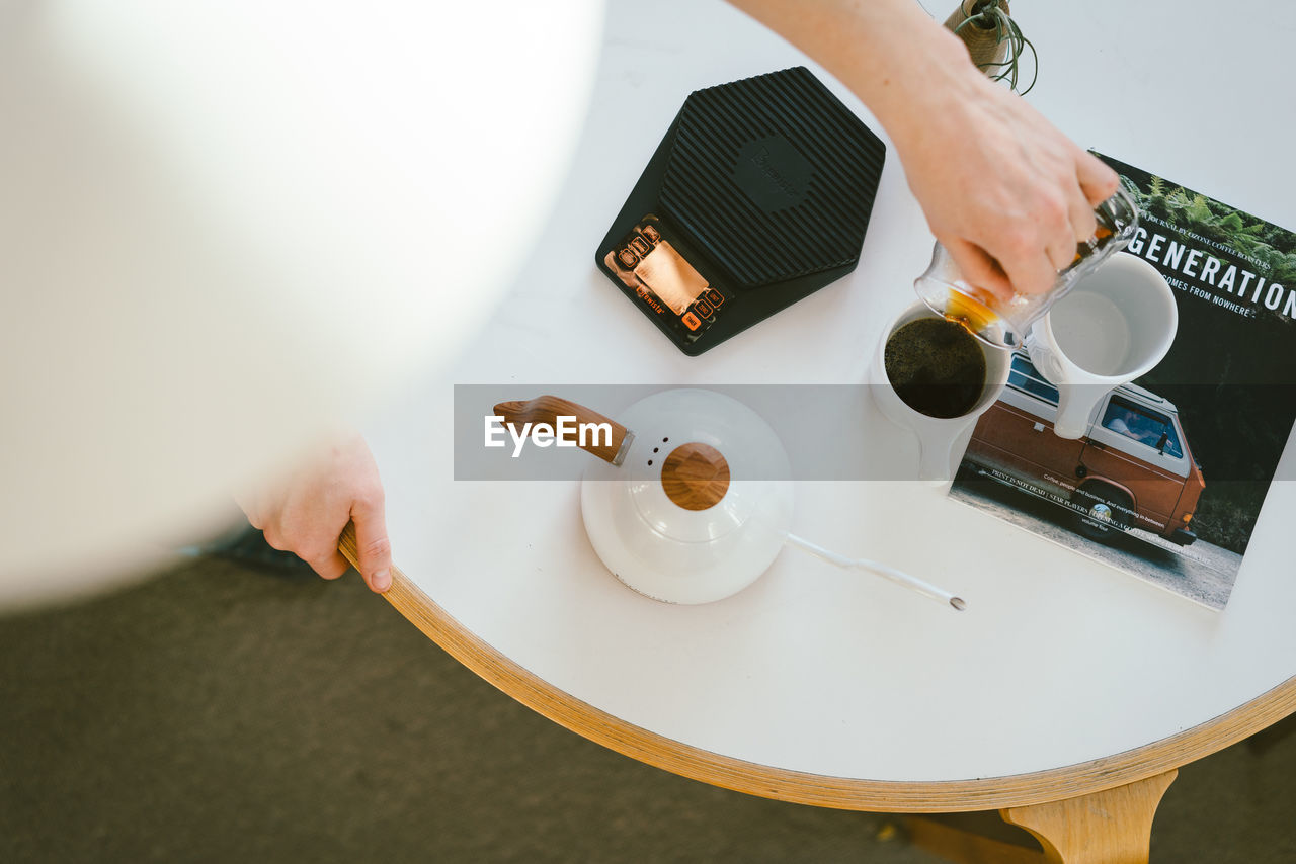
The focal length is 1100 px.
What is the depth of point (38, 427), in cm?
61.2
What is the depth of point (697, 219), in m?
0.632
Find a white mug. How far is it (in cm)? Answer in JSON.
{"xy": [1103, 336], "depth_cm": 64.1}
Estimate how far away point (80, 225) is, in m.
0.577
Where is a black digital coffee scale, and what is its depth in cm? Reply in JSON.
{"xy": [745, 206], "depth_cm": 63.0}
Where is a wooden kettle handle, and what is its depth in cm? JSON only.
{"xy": [570, 410], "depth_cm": 55.7}
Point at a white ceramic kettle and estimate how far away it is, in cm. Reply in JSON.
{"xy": [690, 495], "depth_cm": 56.5}
